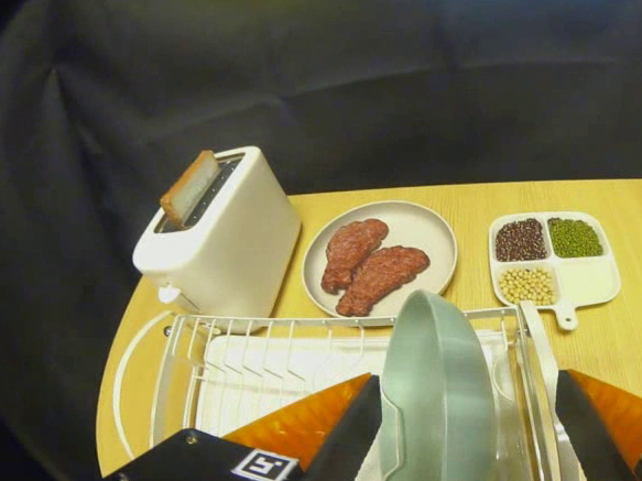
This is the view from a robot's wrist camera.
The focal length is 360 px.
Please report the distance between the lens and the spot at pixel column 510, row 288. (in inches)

14.1 inches from the camera.

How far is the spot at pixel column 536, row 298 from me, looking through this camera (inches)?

The camera is 13.2 inches from the spot at pixel column 536, row 298.

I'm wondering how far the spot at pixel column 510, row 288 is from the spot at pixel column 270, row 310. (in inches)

Approximately 11.9 inches.

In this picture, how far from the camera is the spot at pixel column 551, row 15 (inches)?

It's 14.0 inches away.

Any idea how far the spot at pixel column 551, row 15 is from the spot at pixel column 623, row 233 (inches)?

roughly 15.7 inches

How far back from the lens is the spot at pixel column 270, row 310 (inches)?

The camera is 18.5 inches from the spot at pixel column 270, row 310.

